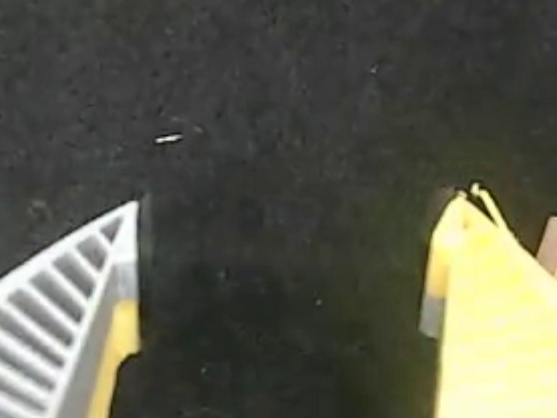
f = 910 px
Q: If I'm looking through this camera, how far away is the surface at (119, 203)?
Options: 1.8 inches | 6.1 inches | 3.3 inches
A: 6.1 inches
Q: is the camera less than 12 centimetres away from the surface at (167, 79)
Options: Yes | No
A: No
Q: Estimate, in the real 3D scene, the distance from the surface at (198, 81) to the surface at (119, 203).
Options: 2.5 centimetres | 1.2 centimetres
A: 2.5 centimetres
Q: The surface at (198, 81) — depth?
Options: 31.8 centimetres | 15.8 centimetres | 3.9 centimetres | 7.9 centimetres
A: 15.8 centimetres
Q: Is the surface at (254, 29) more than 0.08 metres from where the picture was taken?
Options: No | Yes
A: Yes
